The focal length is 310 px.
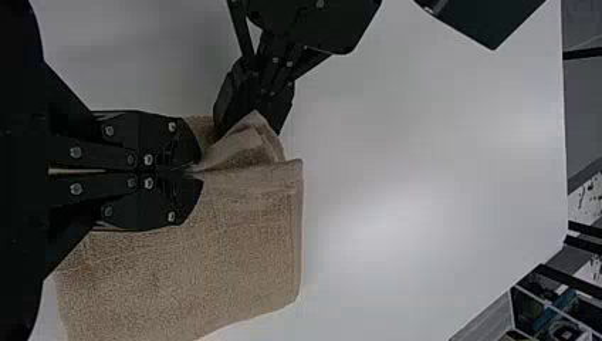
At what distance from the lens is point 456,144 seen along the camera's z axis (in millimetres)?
417

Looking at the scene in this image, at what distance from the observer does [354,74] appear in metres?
0.332

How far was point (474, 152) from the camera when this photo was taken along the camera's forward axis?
436 millimetres

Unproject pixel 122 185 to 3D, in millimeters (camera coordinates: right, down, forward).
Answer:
(-76, 7, 128)

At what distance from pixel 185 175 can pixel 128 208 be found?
0.157 feet

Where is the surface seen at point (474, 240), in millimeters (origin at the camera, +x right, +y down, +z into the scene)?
(261, 110, 472)

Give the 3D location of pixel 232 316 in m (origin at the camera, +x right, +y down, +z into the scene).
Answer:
(-0.066, 0.132, 0.275)

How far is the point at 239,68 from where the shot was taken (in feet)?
0.727

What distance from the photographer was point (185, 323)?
0.250 m

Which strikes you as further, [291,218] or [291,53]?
[291,218]

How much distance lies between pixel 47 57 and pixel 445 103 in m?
0.405

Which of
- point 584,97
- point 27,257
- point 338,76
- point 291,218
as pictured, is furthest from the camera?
point 584,97

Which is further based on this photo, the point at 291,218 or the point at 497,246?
the point at 497,246

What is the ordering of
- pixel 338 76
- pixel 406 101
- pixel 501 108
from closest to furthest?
pixel 338 76
pixel 406 101
pixel 501 108

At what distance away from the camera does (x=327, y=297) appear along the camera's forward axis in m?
0.369

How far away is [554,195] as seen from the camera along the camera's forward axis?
1.792 feet

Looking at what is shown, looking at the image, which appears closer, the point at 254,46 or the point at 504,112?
the point at 254,46

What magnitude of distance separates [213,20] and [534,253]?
636mm

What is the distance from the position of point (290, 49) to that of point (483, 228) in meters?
0.429

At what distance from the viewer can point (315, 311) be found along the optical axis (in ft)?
1.201

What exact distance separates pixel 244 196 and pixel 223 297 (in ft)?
0.323

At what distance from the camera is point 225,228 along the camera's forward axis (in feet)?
0.776

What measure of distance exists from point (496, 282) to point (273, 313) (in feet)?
1.311
